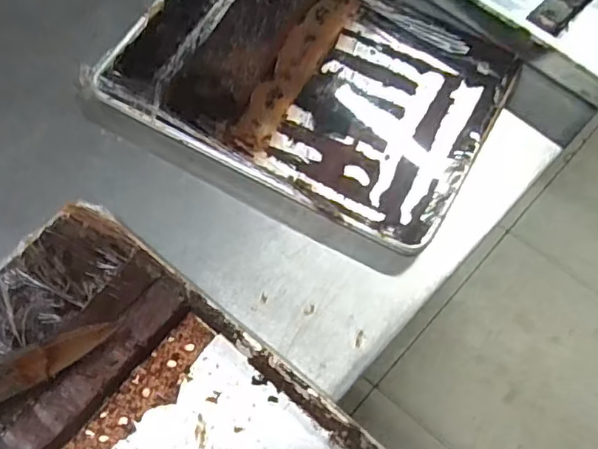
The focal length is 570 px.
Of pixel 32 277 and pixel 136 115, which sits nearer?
pixel 32 277

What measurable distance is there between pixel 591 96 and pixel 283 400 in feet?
1.750

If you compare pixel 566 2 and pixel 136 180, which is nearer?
pixel 136 180

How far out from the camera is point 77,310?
559mm

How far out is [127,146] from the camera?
0.684 metres

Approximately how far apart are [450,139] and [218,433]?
0.454 metres

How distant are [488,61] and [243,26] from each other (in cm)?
30.7

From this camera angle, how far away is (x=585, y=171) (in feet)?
5.866

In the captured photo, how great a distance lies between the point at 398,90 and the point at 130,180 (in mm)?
356

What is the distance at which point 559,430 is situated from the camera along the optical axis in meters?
1.404

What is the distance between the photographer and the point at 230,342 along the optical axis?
59.5cm

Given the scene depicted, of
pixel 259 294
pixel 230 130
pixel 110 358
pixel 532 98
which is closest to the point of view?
pixel 110 358

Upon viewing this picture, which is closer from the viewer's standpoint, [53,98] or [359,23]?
[53,98]

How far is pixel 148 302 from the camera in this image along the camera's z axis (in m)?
0.571

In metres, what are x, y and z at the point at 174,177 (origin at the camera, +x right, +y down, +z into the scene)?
(-0.150, -0.054, 0.682)

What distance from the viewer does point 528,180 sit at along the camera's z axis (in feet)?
2.489

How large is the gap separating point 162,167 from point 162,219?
0.210 ft

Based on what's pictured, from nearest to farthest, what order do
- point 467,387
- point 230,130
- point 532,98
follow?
1. point 230,130
2. point 532,98
3. point 467,387

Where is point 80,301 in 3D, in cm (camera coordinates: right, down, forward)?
(-22.7, 7.9, 56.4)

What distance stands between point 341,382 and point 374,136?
0.312 m

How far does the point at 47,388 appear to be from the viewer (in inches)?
20.24

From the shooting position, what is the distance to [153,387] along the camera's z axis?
0.559 metres

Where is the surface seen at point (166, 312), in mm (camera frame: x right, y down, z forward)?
(-137, 90, 570)
